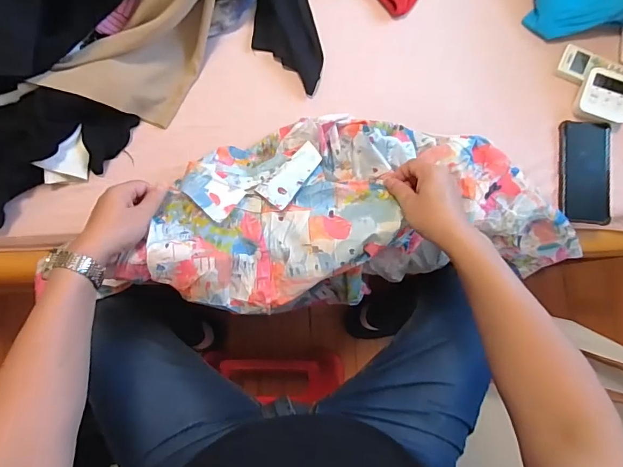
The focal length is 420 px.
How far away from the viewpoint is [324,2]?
73.1 cm

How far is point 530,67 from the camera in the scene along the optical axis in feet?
2.421

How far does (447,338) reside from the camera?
64.4 centimetres

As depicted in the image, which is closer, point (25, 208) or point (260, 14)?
point (25, 208)

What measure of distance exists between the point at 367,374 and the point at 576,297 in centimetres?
82.4

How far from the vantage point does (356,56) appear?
775mm

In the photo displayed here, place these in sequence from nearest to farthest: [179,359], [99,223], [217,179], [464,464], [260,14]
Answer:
1. [99,223]
2. [217,179]
3. [179,359]
4. [260,14]
5. [464,464]

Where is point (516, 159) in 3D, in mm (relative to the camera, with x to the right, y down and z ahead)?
(336, -122, 724)

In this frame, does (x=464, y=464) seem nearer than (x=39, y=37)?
No

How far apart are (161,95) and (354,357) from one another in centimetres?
78.9

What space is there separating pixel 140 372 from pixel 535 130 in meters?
0.721

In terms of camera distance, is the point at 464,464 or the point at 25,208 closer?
the point at 25,208

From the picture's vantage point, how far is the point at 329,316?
114.0 cm

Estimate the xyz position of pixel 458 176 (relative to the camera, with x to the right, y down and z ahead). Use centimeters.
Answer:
(20.9, -8.2, 62.4)

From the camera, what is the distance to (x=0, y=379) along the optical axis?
381 mm

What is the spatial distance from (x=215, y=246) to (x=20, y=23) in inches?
14.49

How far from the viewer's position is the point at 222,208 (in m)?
0.555

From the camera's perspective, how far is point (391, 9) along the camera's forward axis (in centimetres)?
72.5

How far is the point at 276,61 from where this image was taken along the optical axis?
0.703 meters

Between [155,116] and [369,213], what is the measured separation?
14.87 inches

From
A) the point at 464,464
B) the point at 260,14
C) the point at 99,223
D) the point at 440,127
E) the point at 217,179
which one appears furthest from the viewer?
the point at 464,464

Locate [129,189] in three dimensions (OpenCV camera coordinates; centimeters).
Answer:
(-23.2, -5.5, 52.4)

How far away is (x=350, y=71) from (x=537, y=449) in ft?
2.085
